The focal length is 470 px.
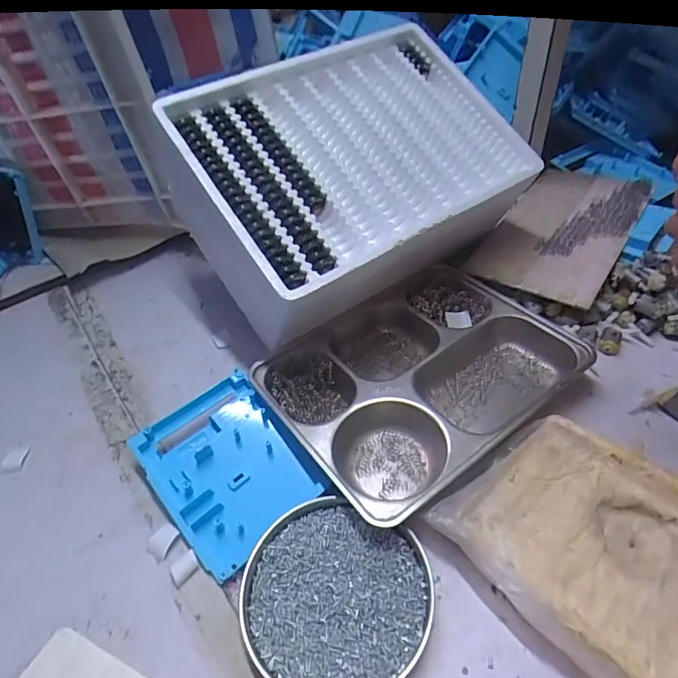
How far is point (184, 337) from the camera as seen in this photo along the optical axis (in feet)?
1.873

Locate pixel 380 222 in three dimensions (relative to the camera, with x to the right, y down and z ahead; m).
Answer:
(0.042, -0.119, 0.476)

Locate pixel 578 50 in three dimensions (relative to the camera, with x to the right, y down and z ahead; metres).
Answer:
(0.375, -0.451, 0.730)

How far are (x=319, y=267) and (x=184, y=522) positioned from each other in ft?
0.816

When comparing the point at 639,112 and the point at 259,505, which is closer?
the point at 259,505

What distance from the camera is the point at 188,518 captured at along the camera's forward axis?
0.392 m

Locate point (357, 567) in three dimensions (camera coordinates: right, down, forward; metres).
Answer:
(0.014, 0.175, 0.357)

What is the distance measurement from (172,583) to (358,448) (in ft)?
0.616

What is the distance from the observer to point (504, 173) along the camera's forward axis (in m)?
0.530

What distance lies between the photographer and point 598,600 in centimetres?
31.4

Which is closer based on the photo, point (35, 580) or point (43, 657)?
point (43, 657)

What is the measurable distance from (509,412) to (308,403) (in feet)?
0.645

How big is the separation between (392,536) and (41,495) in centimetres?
32.4

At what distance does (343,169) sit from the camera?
489 millimetres

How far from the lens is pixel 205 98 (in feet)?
1.586

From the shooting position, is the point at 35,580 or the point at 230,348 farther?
the point at 230,348

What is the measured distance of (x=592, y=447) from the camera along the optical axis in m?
0.390

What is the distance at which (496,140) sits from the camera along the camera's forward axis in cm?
53.9

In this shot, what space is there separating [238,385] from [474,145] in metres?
0.378

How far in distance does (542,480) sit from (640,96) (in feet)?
2.305

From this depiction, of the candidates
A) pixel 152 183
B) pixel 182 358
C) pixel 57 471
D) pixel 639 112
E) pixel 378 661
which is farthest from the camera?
pixel 639 112

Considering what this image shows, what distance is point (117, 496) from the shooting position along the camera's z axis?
0.424 metres

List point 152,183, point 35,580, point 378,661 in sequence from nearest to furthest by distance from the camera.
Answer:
point 378,661
point 35,580
point 152,183
